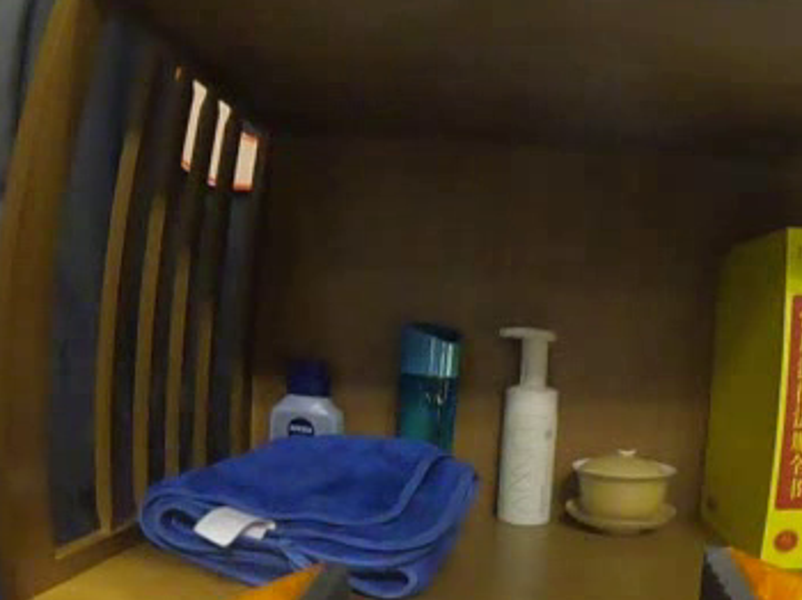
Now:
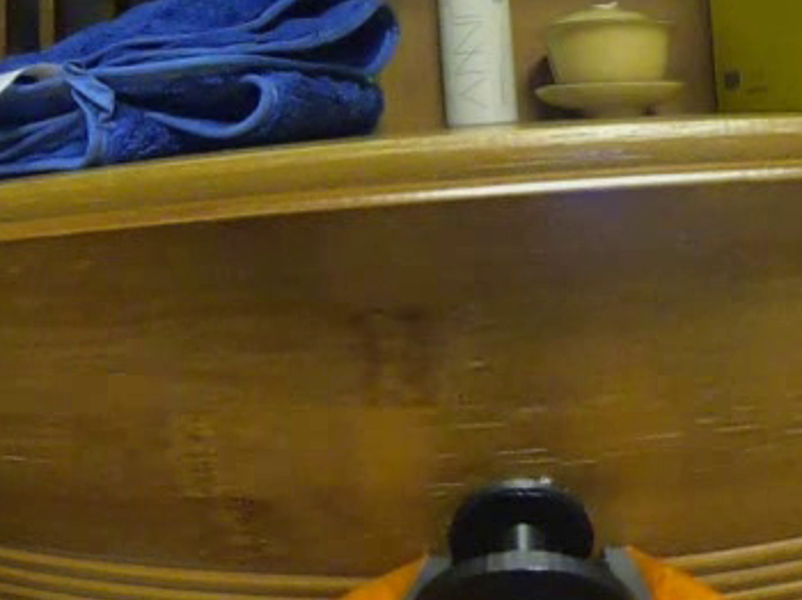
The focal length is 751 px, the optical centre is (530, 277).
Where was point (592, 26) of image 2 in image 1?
[613, 479]
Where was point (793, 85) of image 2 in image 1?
[747, 537]
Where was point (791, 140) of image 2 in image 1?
out of view
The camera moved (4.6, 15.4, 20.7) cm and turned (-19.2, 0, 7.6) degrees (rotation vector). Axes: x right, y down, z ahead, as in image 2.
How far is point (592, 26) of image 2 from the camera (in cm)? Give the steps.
In image 1: (613, 479)
Lens distortion: too large to triangulate
Depth by eye ≈ 45.3 cm
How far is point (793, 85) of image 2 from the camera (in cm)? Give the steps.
In image 1: (747, 537)
Lens distortion: too large to triangulate
Depth by eye ≈ 40.0 cm
